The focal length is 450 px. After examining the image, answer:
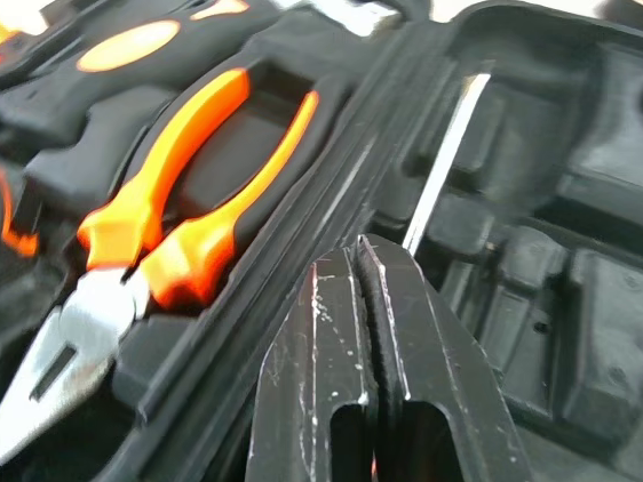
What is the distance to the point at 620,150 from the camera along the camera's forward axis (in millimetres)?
147

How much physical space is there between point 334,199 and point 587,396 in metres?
0.080

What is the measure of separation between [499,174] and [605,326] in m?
0.060

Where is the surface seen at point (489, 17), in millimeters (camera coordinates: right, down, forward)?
(70, -93, 186)

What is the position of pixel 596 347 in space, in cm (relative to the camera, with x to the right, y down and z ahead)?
(6.8, 2.6, 11.1)

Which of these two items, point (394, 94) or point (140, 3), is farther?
point (140, 3)

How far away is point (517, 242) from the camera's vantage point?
0.127m

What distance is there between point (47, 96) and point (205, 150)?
5.9cm

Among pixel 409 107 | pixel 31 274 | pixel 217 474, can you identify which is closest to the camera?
pixel 217 474

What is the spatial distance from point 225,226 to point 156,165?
1.31 inches

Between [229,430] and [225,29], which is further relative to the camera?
[225,29]

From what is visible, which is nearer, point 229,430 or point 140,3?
point 229,430

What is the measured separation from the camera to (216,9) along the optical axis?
18.4 cm

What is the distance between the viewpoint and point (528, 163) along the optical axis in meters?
0.156

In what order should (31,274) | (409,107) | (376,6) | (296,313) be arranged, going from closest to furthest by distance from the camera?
(296,313) → (31,274) → (409,107) → (376,6)

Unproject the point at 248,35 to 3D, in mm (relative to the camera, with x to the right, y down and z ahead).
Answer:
(-29, -82, 178)

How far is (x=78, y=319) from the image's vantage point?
113 millimetres

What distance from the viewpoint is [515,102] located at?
17.3 centimetres

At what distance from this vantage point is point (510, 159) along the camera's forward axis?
15.7 cm

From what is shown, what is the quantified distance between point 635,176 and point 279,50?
0.130 metres

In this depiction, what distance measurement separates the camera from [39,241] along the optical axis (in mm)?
131

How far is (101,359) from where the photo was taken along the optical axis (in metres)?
0.106

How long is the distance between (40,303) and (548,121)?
0.582 ft
